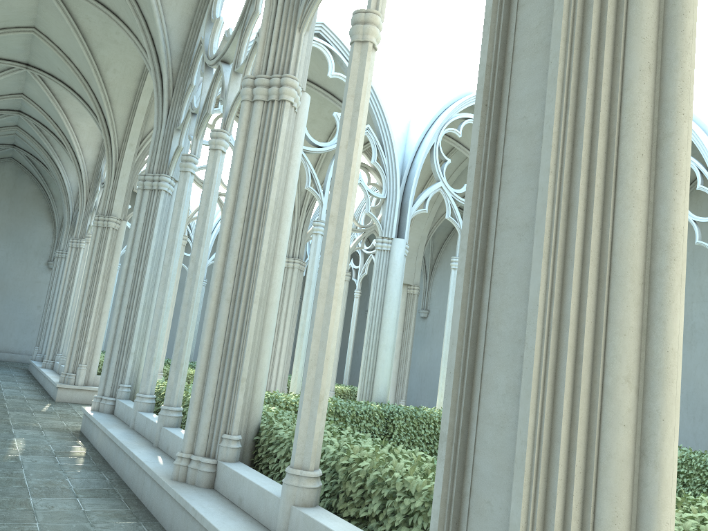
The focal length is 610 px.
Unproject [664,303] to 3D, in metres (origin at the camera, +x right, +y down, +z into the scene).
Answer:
(1.05, 0.13, 2.07)

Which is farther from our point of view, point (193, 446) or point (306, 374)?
point (193, 446)

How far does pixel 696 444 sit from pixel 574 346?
1462 cm

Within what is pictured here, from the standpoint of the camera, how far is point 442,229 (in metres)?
23.3

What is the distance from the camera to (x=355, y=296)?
20.5 m

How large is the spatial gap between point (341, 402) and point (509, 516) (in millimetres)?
8243

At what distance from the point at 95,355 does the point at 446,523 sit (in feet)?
41.3

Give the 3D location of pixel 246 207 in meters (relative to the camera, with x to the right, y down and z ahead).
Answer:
(-0.98, -0.53, 5.57)

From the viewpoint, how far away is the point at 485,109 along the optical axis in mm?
2641

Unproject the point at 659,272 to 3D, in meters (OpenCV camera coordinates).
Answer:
(1.04, 0.02, 2.10)

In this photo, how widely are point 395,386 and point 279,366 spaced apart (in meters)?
3.72

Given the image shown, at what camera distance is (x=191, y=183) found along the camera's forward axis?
845 centimetres

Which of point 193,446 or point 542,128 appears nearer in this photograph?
point 542,128

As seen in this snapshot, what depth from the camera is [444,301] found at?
23115 millimetres

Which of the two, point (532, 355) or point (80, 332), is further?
point (80, 332)

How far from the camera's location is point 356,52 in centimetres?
446

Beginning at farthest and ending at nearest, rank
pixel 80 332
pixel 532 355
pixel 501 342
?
pixel 80 332
pixel 501 342
pixel 532 355

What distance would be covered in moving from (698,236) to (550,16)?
9888mm

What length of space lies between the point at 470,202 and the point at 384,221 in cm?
945

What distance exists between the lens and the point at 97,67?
1295cm

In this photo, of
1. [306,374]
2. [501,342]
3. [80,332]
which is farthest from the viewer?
[80,332]

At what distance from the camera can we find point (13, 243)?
23.9m

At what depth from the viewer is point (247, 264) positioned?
5449 mm
